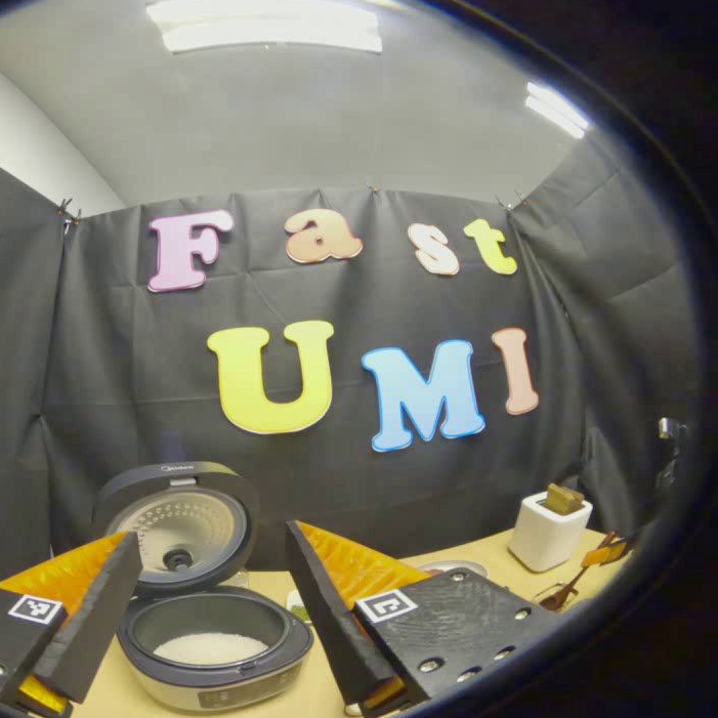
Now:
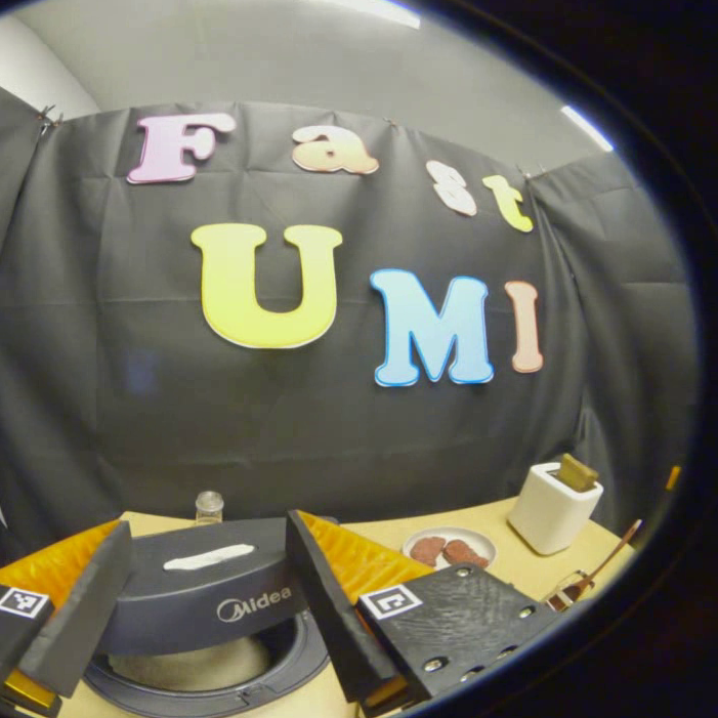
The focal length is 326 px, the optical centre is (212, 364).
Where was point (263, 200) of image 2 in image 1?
[264, 299]
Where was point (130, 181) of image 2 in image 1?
[151, 290]
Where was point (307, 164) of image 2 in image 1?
[300, 256]
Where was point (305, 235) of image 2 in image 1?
[302, 331]
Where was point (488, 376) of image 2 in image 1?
[479, 426]
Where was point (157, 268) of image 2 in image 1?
[182, 370]
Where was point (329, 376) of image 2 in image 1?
[332, 448]
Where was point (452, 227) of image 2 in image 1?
[436, 291]
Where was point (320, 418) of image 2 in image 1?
[327, 483]
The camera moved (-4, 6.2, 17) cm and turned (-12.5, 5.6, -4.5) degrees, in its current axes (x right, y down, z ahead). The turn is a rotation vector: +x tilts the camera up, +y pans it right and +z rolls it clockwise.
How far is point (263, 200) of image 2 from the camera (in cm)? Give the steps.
In image 1: (264, 299)
Lens distortion: too large to triangulate
Depth ≈ 71.7 cm
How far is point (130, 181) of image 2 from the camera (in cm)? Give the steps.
In image 1: (151, 290)
Lens distortion: too large to triangulate
Depth ≈ 74.3 cm
